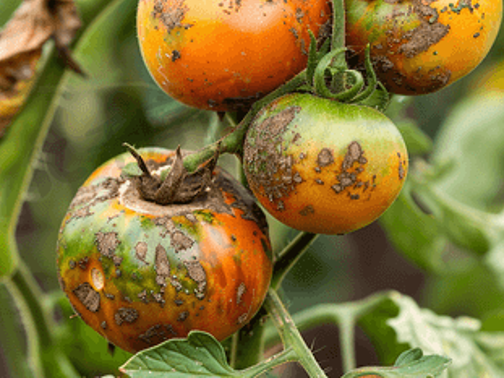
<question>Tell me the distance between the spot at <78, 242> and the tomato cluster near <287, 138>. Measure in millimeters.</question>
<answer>74 mm</answer>
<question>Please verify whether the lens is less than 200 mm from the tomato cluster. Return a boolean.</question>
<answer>false</answer>
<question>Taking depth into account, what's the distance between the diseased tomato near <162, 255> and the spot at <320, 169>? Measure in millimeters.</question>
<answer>54 mm</answer>
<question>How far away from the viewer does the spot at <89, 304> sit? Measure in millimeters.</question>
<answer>344 mm</answer>
